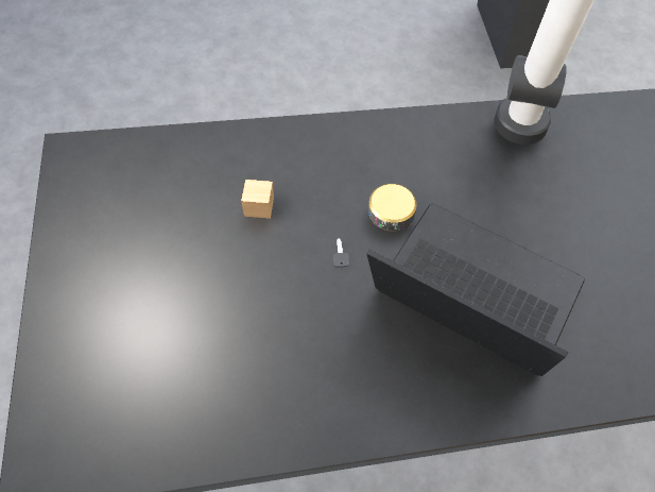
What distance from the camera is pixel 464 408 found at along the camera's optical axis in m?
1.002

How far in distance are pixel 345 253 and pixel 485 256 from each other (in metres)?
0.244

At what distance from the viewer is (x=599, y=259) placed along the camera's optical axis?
1.142 m

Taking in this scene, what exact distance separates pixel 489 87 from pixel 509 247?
1677mm

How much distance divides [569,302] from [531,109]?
0.383m

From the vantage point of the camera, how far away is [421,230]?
116.0cm

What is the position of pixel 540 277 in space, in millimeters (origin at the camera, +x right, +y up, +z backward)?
(367, -55, -1109)

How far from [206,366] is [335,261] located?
10.74 inches

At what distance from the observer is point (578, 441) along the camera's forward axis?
1889mm

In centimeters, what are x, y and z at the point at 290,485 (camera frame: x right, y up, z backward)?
(-10.1, -65.8, -183.5)

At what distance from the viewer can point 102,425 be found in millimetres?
993

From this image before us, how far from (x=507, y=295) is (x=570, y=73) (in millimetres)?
1939

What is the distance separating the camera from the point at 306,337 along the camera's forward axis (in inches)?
41.94

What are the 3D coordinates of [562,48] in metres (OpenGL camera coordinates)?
(0.389, 0.328, -1.064)

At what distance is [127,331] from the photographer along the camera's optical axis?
1.072 meters

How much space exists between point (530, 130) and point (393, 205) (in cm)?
33.3

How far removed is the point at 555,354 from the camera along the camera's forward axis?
2.821ft

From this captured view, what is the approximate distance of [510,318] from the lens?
1.068 metres
